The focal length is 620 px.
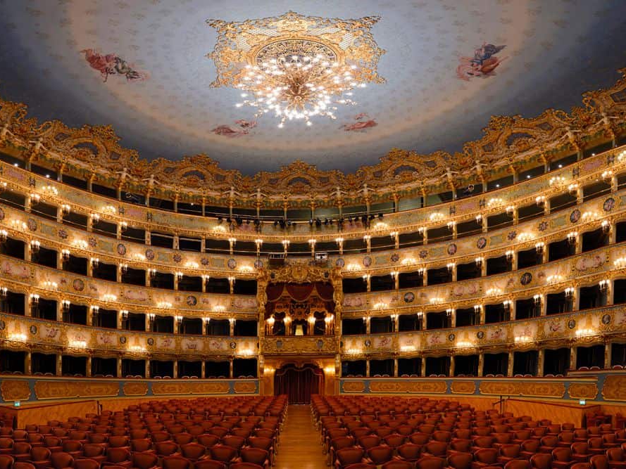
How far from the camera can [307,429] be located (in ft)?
60.6

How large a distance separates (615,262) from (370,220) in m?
13.4

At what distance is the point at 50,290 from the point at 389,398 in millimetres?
14794

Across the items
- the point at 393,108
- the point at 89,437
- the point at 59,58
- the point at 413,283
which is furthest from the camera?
the point at 413,283

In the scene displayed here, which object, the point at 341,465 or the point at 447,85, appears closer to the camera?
the point at 341,465

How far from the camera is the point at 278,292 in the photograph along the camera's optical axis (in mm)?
31942

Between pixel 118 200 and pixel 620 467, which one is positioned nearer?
pixel 620 467

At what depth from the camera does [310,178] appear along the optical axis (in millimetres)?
34315

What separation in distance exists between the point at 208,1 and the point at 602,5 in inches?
465

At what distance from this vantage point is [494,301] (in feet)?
91.3

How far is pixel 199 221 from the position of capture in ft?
109

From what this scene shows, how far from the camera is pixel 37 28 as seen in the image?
1964 centimetres

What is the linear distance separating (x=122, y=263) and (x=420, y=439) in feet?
72.9

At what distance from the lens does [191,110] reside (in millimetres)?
26287

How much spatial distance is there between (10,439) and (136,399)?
675 inches

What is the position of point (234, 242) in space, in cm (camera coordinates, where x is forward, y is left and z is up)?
(3387, 433, -43)

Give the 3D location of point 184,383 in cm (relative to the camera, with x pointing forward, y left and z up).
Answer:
(2899, 603, -702)

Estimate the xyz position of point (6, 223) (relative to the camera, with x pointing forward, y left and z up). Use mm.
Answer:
(24521, 12250, 450)

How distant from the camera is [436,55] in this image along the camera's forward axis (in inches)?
866

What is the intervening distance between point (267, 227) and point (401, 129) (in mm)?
10030

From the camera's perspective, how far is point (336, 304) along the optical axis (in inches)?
1253

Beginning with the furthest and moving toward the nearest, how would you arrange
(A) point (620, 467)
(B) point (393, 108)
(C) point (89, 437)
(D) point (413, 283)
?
(D) point (413, 283)
(B) point (393, 108)
(C) point (89, 437)
(A) point (620, 467)

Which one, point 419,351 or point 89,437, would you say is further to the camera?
point 419,351
